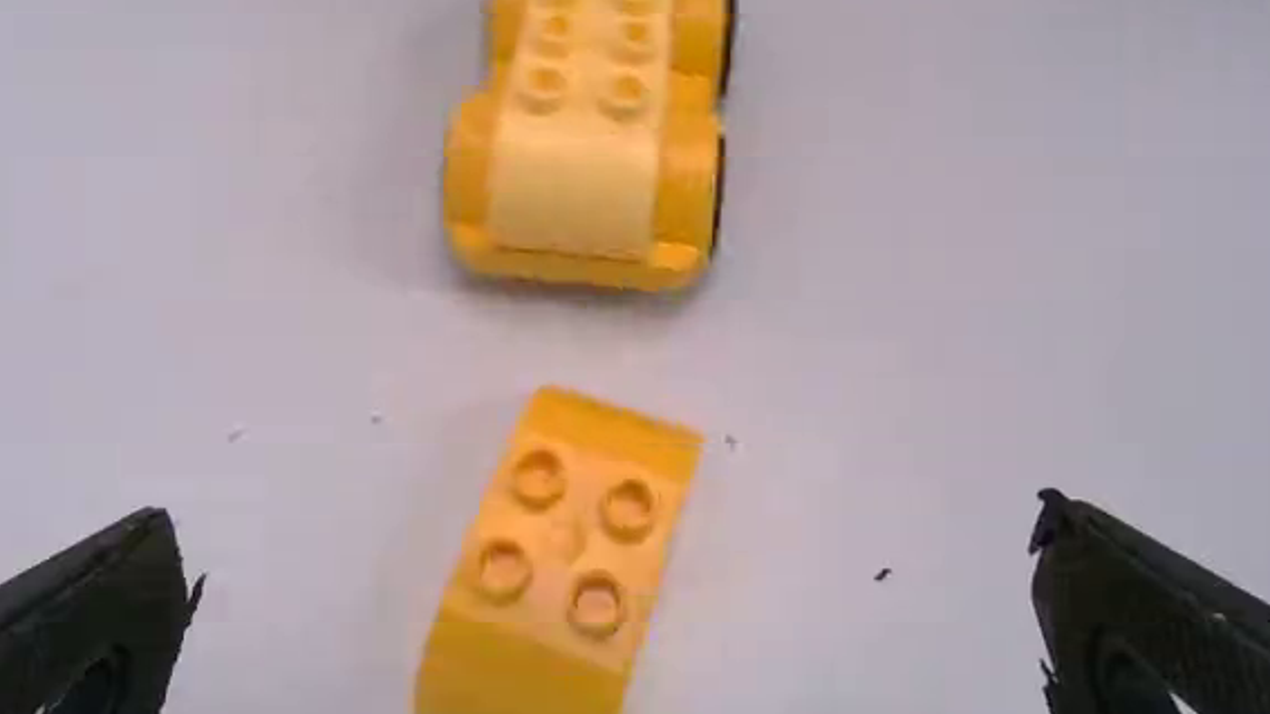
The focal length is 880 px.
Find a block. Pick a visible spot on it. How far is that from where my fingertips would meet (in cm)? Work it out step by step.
Where the fingertips would meet: pixel (610, 554), depth ~ 9.5 cm
Block: pixel (558, 574), depth ~ 14.1 cm
Ahead = object depth - fingertip depth = 14.1 - 9.5 = 4.6 cm
Right of the fingertips ~ -0.8 cm
Down from the fingertips ~ 2.0 cm
Distance = sqrt(ahead**2 + right**2 + down**2) = sqrt(4.6**2 + (-0.8)**2 + 2.0**2) = 5.1 cm
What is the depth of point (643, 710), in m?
0.149
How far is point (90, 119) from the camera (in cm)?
22.4
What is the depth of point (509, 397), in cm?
18.1
